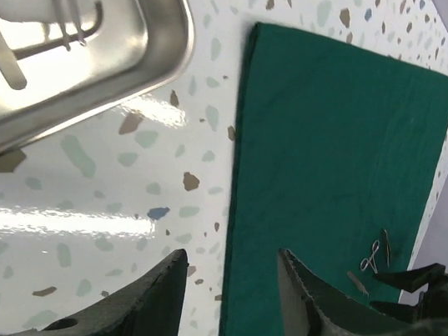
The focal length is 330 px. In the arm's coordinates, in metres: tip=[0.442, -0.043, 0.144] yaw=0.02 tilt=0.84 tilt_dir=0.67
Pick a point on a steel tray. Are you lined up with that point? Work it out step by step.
Steel tray: pixel (145, 55)
Going straight down, the gripper lands at: (119, 181)
Error right in the picture: about 0.027 m
Error up in the picture: about 0.086 m
Picture right, in the arm's axes = (cos(yaw), sin(yaw)) = (cos(0.02), sin(0.02)) = (1.000, 0.020)
Picture up, in the arm's axes = (-sin(yaw), cos(yaw)) = (-0.020, 1.000)
Move = error right * picture right + error up * picture up = 0.027 * (1.000, 0.020) + 0.086 * (-0.020, 1.000) = (0.025, 0.087) m
Goal = tip + move = (0.442, -0.043) + (0.025, 0.087) = (0.467, 0.044) m
Distance to move = sqrt(0.025^2 + 0.087^2) = 0.091 m
Lined up (within 0.02 m)? 0.091 >= 0.02, so no
